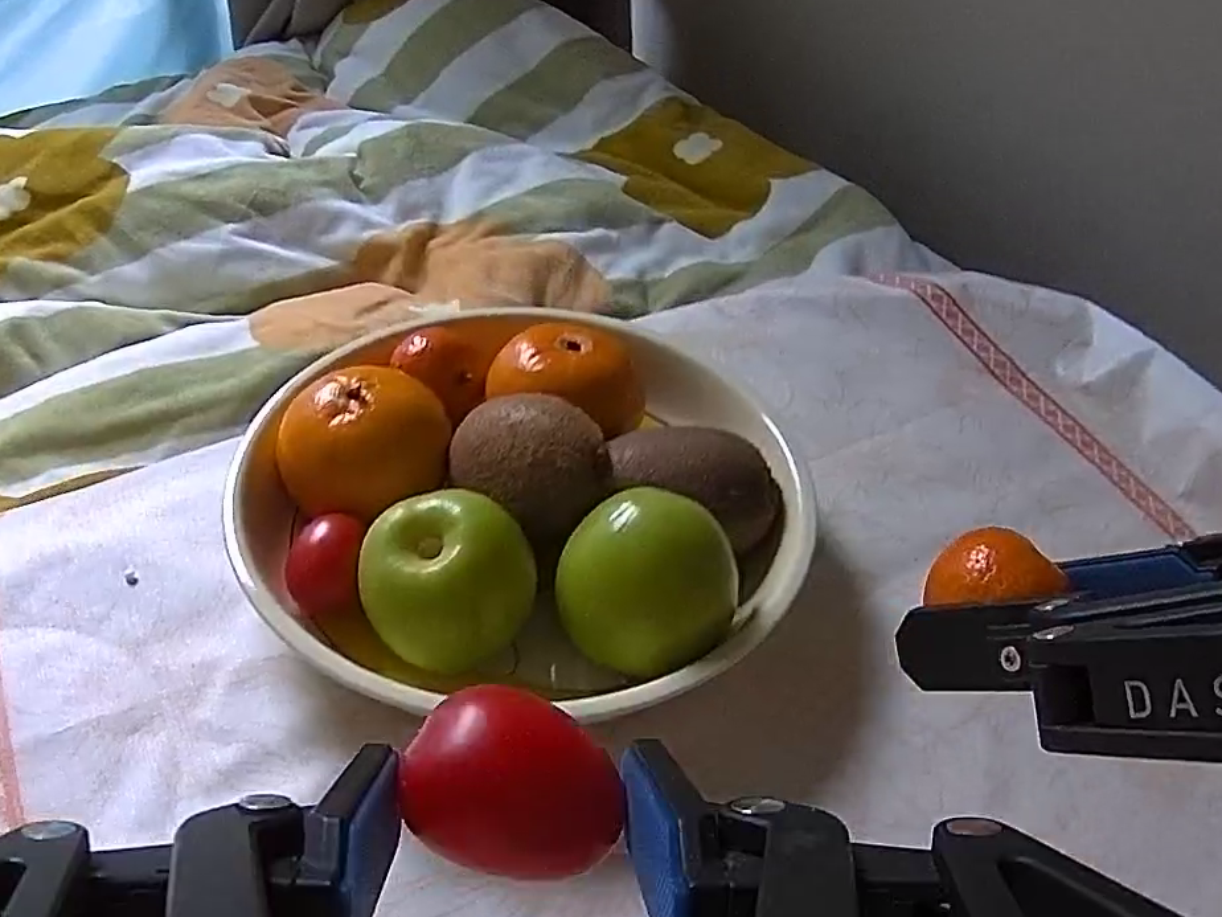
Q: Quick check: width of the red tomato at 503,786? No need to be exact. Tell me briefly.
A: About 3 centimeters across.
